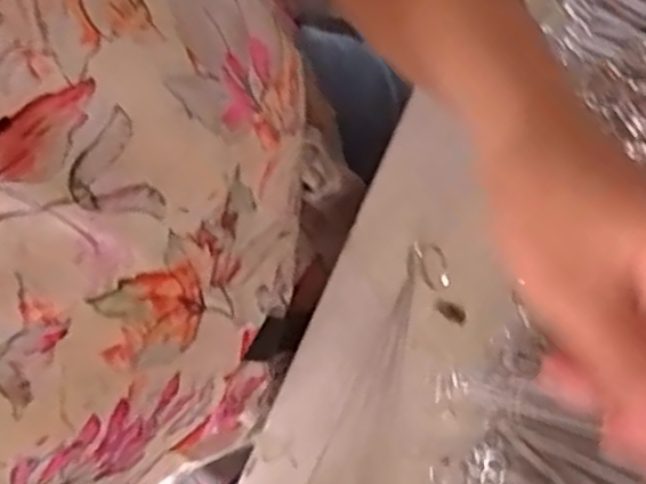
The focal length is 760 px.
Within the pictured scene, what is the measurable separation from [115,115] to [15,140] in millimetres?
30

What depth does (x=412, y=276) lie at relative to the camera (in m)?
0.404

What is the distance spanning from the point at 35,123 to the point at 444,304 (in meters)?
0.236

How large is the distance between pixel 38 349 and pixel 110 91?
0.261 ft

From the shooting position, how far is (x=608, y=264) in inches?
7.75

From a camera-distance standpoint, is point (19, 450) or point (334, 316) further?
point (334, 316)

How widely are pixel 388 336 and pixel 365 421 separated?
0.047 meters

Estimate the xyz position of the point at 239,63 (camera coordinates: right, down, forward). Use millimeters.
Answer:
(-28, -61, 272)

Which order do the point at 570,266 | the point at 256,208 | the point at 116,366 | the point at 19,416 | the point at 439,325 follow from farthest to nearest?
the point at 439,325 → the point at 256,208 → the point at 116,366 → the point at 19,416 → the point at 570,266

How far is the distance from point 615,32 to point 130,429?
317 mm

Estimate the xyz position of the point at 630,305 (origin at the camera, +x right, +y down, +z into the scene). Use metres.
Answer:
(0.083, 0.017, 0.195)

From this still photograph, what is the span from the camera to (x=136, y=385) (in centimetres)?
26.8

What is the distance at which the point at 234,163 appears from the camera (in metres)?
0.274

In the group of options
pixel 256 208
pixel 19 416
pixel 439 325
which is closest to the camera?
pixel 19 416

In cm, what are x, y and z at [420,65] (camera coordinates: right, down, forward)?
(3.9, -7.0, 30.4)

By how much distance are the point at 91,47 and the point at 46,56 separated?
0.014 meters

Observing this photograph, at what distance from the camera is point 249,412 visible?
1.239 feet

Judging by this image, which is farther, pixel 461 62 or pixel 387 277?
pixel 387 277

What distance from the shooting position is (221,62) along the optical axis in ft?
0.871

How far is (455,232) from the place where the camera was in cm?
40.5

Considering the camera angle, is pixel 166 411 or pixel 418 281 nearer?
pixel 166 411

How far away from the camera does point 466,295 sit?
397 millimetres

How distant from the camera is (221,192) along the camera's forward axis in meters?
0.272
